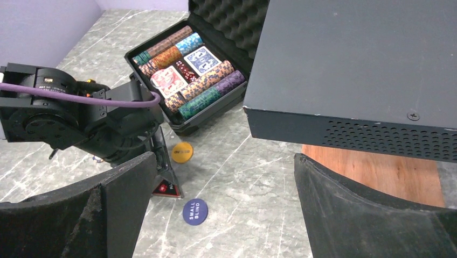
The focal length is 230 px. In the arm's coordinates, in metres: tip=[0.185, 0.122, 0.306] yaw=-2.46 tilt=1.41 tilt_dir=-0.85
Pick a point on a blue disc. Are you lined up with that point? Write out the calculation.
Blue disc: at (195, 207)
Where the gripper would land if lowered straight down: (263, 226)
Error right in the picture ≈ -0.125 m
Error up in the picture ≈ 0.035 m
Picture right, in the arm's axes = (cos(yaw), sin(yaw)) = (cos(-2.46), sin(-2.46)) = (-0.777, -0.630)
Picture up, in the arm's axes = (-sin(yaw), cos(yaw)) = (0.630, -0.777)
Move = error right * picture right + error up * picture up = -0.125 * (-0.777, -0.630) + 0.035 * (0.630, -0.777) = (0.119, 0.052) m
New position = tip + move = (0.185, 0.122) + (0.119, 0.052) = (0.304, 0.174) m
Distance to move = sqrt(0.119^2 + 0.052^2) = 0.130 m
Lined up (within 0.02 m)? 0.130 >= 0.02, so no
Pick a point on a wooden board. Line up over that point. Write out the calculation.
Wooden board: at (402, 177)
Where the gripper would land if lowered straight down: (263, 226)
Error right in the picture ≈ 0.239 m
Error up in the picture ≈ 0.070 m
Picture right, in the arm's axes = (cos(yaw), sin(yaw)) = (cos(-2.46), sin(-2.46)) = (-0.777, -0.630)
Picture up, in the arm's axes = (-sin(yaw), cos(yaw)) = (0.630, -0.777)
Move = error right * picture right + error up * picture up = 0.239 * (-0.777, -0.630) + 0.070 * (0.630, -0.777) = (-0.142, -0.205) m
New position = tip + move = (0.185, 0.122) + (-0.142, -0.205) = (0.043, -0.083) m
Distance to move = sqrt((-0.142)^2 + (-0.205)^2) = 0.249 m
Lined up to begin with (within 0.02 m)? 0.249 >= 0.02, so no
